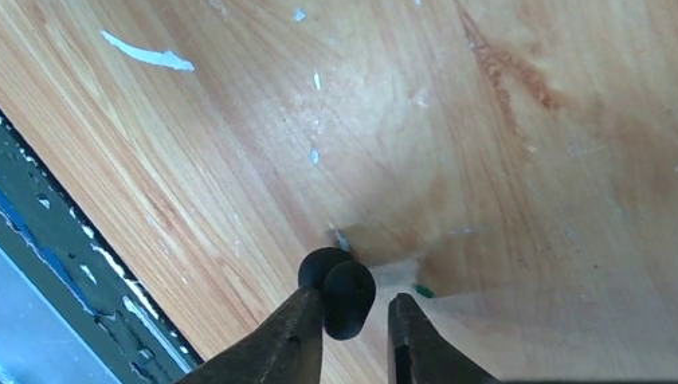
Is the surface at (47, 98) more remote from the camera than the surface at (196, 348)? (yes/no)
No.
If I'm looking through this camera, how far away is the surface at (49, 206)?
10.5 inches.
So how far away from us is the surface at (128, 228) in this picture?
Close to 9.1 inches.
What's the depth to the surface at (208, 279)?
Depth: 8.5 inches.
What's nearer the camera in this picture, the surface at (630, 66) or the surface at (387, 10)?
I'd say the surface at (630, 66).
